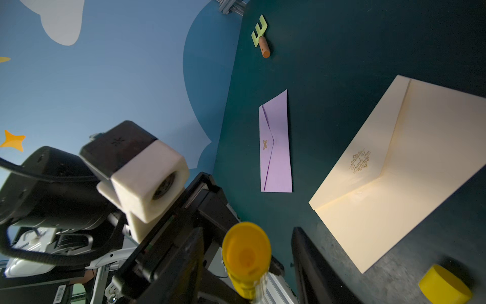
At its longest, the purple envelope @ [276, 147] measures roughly two hundred nineteen millimetres.
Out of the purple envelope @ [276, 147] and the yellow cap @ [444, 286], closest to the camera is the yellow cap.
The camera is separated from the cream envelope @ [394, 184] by two hundred eight millimetres.
